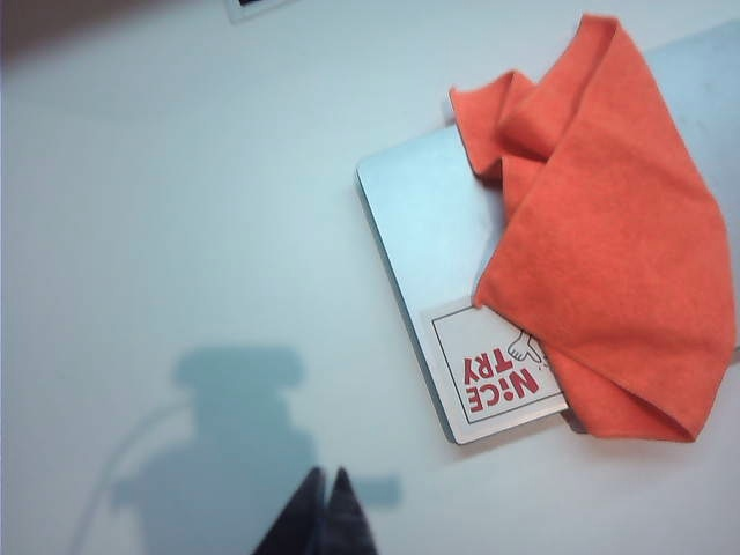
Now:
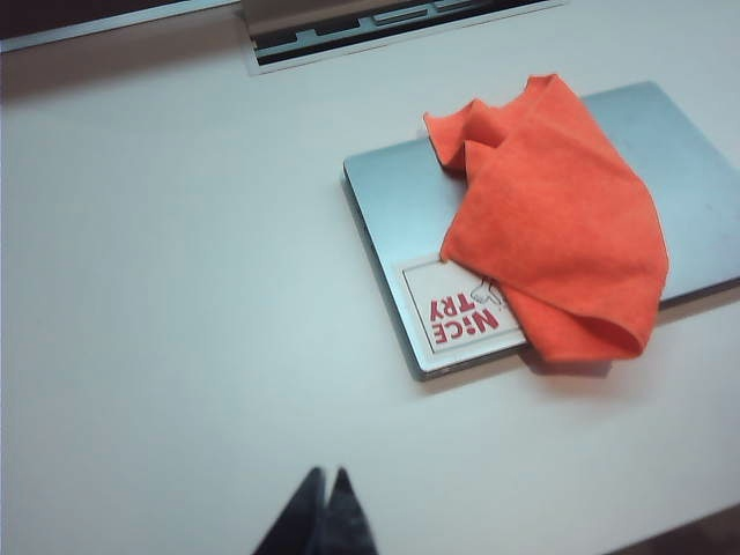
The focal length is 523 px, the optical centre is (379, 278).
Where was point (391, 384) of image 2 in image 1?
[424, 444]
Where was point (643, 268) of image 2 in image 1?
[706, 344]
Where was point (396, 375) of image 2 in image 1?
[428, 434]
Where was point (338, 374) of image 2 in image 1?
[369, 433]
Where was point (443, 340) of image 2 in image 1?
[479, 408]
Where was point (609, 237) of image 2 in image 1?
[672, 300]
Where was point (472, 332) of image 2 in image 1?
[510, 397]
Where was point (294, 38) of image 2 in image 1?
out of view
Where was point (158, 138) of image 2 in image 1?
[136, 129]
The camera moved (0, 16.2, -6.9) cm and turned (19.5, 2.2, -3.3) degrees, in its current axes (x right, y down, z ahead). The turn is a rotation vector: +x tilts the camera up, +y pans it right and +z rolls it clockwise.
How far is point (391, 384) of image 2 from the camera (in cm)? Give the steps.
Same point in image 1: (424, 444)
Lens distortion: small
Corrected for the turn = (424, 444) rotated by (-19.5, -2.2, 3.3) degrees = (393, 675)
Parallax in y = 675 − 384 = 291 px
Pixels from centre = 675 − 278 = 397 px
Depth = (focal length × move down − pixels from centre × move ahead) ÷ parallax = (523 × 16.2 − 397 × (-6.9)) ÷ 291 = (8472.6 − (-2739.3)) ÷ 291 = 11211.9 ÷ 291 = 38.5 cm
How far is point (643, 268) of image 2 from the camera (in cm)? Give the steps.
Same point in image 1: (706, 344)
Lens distortion: small
Corrected for the turn = (706, 344) rotated by (-19.5, -2.2, 3.3) degrees = (704, 558)
Parallax in y = 558 − 268 = 290 px
Pixels from centre = 558 − 278 = 280 px
Depth = (focal length × move down − pixels from centre × move ahead) ÷ parallax = (523 × 16.2 − 280 × (-6.9)) ÷ 290 = (8472.6 − (-1932)) ÷ 290 = 10404.6 ÷ 290 = 35.9 cm
